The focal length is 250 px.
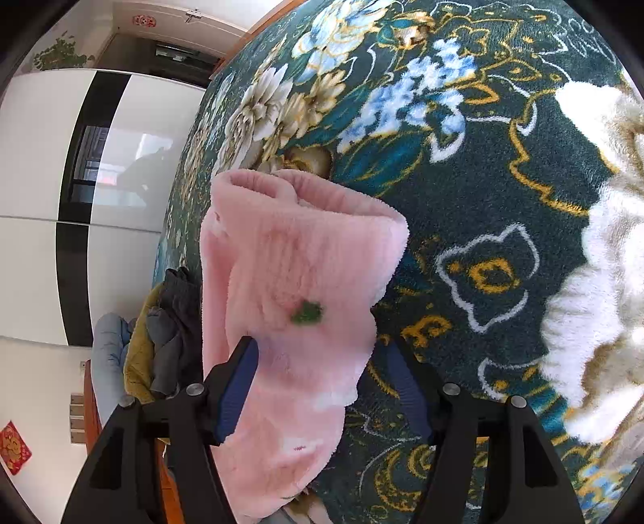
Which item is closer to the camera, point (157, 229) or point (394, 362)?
point (394, 362)

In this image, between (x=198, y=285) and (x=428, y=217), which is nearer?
(x=428, y=217)

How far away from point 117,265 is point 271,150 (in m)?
1.676

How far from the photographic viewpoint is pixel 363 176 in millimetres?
167

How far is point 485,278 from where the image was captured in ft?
0.338

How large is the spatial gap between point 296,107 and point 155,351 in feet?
1.608

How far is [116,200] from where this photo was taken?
1127 millimetres

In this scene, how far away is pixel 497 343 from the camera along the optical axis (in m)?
0.095

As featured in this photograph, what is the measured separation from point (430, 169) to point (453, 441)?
13.8cm

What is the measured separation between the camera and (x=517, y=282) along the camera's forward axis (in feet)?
0.294

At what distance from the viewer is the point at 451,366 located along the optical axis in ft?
0.369

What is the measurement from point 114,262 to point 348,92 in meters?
1.805

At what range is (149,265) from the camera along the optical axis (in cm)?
143.5

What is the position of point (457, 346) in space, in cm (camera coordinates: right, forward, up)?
(7.1, 11.2, -3.6)

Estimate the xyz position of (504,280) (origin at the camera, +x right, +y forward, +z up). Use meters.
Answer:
(0.088, 0.095, -0.002)

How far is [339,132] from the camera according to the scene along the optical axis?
19.0 cm

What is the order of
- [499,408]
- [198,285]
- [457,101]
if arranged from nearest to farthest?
[499,408], [457,101], [198,285]
